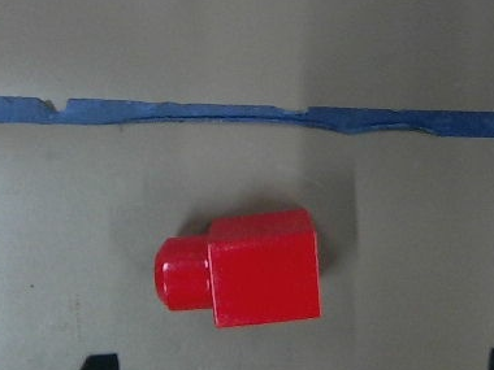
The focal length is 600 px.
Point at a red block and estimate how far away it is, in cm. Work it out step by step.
Location: (251, 270)
Opposite edges: (156, 280), (318, 262)
Span in pixels = sqrt((318 - 156)^2 + (280 - 262)^2) = 163 px
True span ≈ 5.6 cm
Distance = focal length * true span / span in pixels = 600 * 5.6 / 163 = 20.6 cm
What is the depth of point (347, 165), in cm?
23.1
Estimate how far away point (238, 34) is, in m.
0.22
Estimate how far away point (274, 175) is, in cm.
23.1
